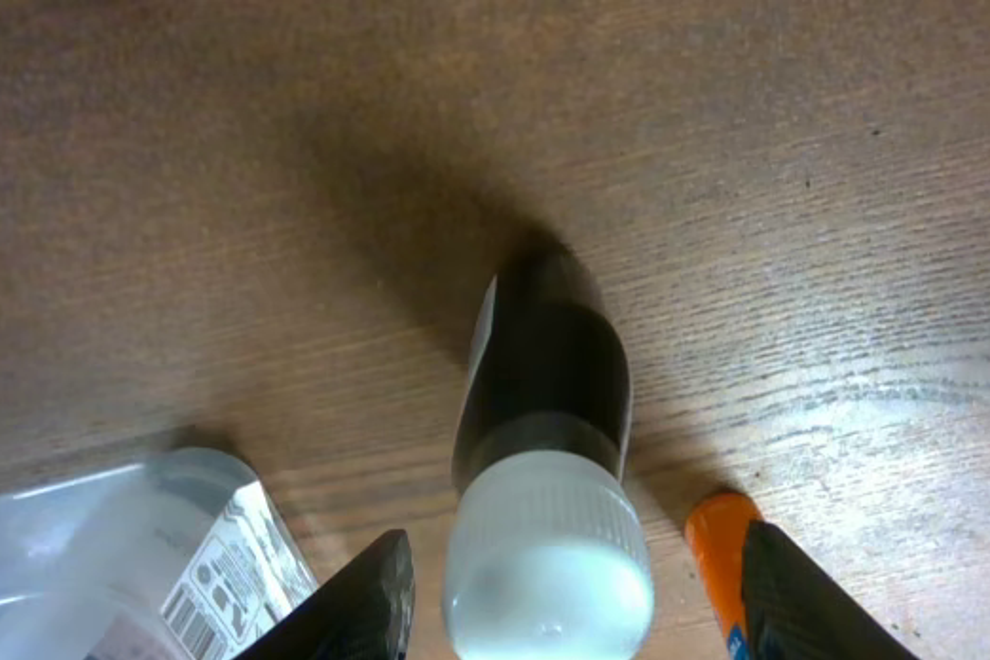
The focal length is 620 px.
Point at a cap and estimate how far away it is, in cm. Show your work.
Location: (549, 577)
Opposite edges: (446, 567), (647, 567)
Span in the image = 647 − 446 = 201 px
True span ≈ 2.7 cm
Depth = focal length × true span / span in the image = 620 × 2.7 / 201 = 8.3 cm
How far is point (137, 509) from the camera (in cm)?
16.1
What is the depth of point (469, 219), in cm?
17.2
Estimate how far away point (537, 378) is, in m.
0.11
